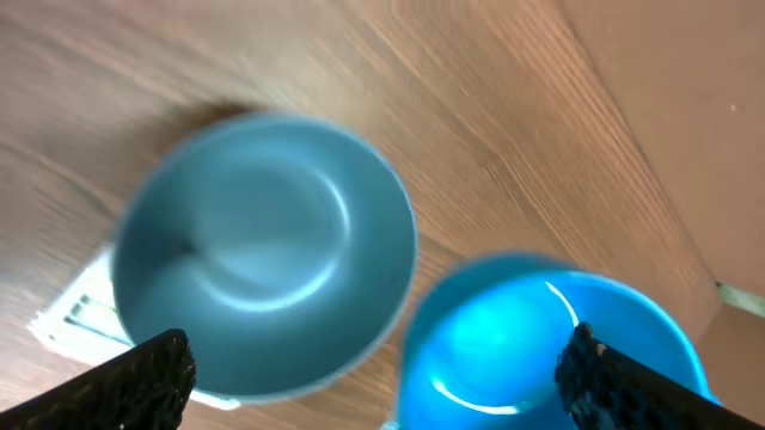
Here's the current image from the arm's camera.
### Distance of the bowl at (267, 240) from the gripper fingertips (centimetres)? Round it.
Approximately 20 centimeters.

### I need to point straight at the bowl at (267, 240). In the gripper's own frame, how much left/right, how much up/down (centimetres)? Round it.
Left: 8 centimeters / down: 7 centimeters.

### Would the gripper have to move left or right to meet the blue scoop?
Right.

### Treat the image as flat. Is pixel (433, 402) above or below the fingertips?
Below.

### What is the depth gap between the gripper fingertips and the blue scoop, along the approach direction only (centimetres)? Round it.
Approximately 4 centimeters.

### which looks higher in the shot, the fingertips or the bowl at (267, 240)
The bowl at (267, 240).

